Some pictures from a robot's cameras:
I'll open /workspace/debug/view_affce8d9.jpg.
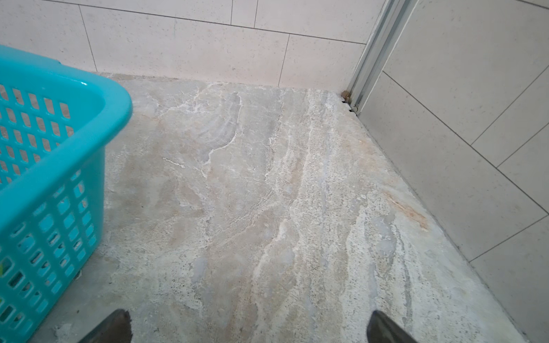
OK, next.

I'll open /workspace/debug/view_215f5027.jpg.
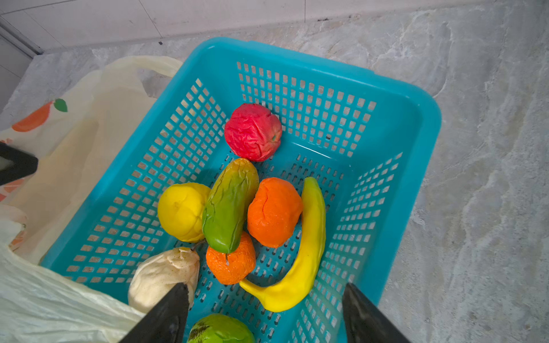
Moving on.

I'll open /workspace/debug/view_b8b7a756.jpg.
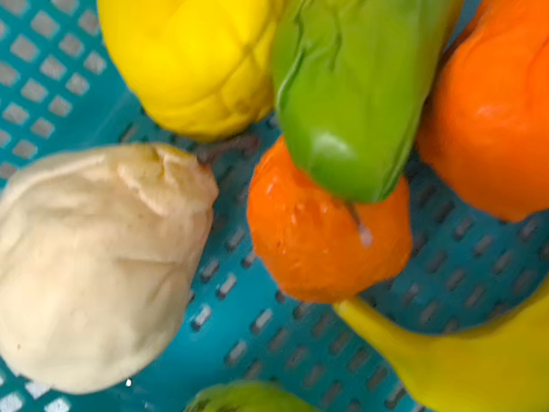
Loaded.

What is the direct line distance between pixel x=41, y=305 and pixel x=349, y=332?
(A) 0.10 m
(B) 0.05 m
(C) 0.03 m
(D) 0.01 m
(A)
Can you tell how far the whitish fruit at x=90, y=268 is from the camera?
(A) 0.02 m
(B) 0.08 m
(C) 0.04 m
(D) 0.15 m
(D)
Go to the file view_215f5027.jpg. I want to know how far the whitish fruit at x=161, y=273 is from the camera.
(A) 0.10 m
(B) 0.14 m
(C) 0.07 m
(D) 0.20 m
(D)
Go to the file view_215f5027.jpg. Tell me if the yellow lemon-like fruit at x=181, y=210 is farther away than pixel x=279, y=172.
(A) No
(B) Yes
(A)
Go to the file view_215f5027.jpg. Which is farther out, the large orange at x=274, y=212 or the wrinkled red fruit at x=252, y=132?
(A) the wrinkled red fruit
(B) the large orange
(A)
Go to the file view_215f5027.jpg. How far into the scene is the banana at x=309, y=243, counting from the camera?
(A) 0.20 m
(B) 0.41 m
(A)
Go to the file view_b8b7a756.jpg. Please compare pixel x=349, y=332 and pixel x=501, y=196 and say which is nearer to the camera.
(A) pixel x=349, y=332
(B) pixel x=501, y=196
(B)
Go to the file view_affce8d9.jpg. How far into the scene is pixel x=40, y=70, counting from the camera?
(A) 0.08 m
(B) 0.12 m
(B)
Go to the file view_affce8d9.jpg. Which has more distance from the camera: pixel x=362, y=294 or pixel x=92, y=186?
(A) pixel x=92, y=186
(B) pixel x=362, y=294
(B)
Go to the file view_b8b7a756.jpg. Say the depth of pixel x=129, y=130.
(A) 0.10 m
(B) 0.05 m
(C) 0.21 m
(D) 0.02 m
(C)
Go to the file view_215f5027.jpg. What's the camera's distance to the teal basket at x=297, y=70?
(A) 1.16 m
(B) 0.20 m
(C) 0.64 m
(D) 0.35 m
(B)
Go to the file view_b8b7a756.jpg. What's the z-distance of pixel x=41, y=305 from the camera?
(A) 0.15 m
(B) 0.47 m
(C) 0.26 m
(A)
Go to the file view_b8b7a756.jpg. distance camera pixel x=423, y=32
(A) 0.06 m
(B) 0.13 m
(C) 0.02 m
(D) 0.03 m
(B)
